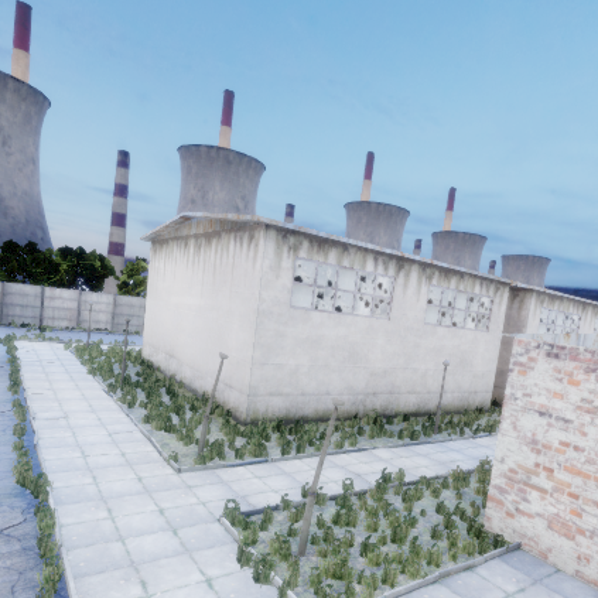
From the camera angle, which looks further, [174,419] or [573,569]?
[174,419]

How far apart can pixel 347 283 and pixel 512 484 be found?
30.3 m

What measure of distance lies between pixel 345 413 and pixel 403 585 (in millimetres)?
12715

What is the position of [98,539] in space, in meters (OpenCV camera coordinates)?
(-3.96, 4.82, 8.92)

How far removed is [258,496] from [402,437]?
862cm

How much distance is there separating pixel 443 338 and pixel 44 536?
19810mm

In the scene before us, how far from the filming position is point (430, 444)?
17.9 metres

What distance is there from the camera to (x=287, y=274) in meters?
18.5

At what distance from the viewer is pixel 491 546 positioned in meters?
9.68

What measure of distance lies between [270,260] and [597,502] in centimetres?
1333

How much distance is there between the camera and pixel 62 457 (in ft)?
43.0

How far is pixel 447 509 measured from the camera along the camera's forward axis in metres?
11.6

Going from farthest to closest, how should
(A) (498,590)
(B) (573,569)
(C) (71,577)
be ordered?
(B) (573,569)
(A) (498,590)
(C) (71,577)

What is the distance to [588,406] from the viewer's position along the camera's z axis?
895cm

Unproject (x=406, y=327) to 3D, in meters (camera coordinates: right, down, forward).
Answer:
(5.42, 1.50, 22.11)

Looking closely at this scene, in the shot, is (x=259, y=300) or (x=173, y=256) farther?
(x=173, y=256)

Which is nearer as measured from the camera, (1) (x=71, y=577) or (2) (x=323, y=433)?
(1) (x=71, y=577)

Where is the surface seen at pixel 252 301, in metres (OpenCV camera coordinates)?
(-1.76, 0.24, 18.31)

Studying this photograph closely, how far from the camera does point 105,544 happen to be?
8.74 m

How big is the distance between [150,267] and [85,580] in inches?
1006

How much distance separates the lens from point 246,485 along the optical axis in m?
12.1

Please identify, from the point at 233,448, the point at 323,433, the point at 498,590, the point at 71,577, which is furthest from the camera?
the point at 323,433

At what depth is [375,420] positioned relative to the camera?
65.4 ft
